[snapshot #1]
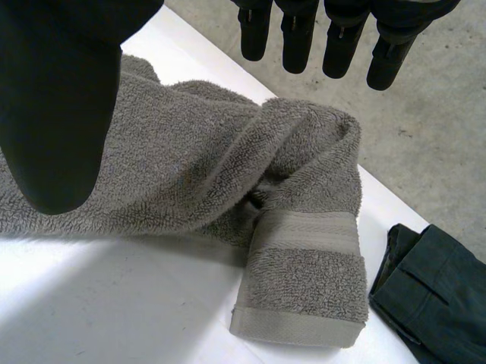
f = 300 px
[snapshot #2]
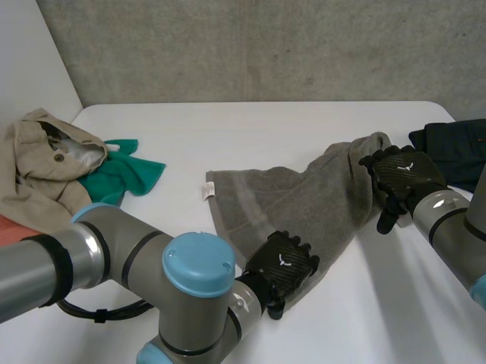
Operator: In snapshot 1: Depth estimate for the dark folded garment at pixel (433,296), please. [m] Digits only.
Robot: 0.293
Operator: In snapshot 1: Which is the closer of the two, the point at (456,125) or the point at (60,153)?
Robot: point at (60,153)
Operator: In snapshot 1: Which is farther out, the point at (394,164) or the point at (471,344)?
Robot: point at (394,164)
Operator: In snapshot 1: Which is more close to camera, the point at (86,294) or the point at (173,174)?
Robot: point at (86,294)
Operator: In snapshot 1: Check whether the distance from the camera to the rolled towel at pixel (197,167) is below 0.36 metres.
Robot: yes
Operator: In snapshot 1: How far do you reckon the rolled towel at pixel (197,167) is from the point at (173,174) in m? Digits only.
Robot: 0.021
